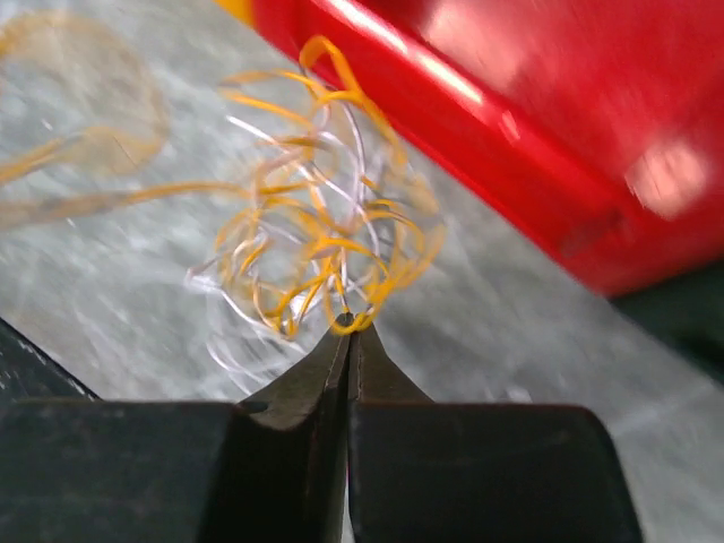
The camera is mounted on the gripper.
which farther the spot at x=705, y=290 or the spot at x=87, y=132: The spot at x=87, y=132.
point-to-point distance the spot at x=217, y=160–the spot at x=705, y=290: 16 cm.
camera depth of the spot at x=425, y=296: 16 cm.
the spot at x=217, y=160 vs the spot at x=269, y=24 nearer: The spot at x=269, y=24.
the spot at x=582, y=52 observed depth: 13 cm.
